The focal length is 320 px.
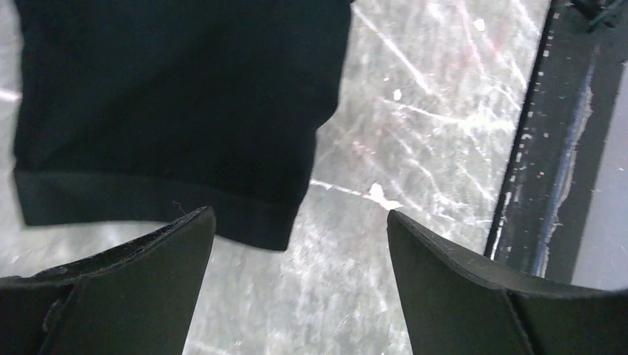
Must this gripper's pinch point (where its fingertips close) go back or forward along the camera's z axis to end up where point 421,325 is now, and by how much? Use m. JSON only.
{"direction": "back", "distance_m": 0.046}

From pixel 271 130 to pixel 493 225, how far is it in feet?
0.75

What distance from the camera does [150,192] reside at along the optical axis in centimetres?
19.3

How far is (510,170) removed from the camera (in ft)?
0.99

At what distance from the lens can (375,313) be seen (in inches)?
10.30

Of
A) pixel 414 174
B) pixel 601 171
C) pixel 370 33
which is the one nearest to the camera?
pixel 370 33

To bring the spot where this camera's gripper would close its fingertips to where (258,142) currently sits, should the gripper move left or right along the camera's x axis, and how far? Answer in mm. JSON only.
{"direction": "left", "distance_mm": 30}

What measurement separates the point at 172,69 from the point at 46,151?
0.272 feet

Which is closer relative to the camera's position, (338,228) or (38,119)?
(38,119)

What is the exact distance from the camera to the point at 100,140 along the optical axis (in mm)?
182

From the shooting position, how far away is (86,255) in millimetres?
190

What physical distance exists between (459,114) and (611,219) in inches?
9.47

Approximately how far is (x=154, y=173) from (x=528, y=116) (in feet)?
1.07

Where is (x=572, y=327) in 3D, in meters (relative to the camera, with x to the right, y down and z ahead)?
(0.039, 0.022, 0.047)

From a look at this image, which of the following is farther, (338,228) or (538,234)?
(538,234)

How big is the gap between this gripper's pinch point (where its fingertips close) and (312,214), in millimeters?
88

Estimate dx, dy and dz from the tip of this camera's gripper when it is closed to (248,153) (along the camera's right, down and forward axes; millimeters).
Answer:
(-37, -35, 63)

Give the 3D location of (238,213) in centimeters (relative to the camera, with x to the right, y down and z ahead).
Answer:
(-5.0, 2.3, 21.3)

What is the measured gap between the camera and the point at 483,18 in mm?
278

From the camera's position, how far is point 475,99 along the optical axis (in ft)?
0.92

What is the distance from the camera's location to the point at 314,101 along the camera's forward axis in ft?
0.74

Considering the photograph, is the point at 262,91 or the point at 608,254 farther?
the point at 608,254

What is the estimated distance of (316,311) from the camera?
24.3 centimetres

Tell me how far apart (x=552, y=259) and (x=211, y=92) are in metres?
0.36

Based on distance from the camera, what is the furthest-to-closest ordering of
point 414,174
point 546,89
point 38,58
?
point 546,89 > point 414,174 > point 38,58

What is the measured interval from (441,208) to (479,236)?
5.3cm

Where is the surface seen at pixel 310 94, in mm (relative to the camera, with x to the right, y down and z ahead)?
(-2, -59, 223)
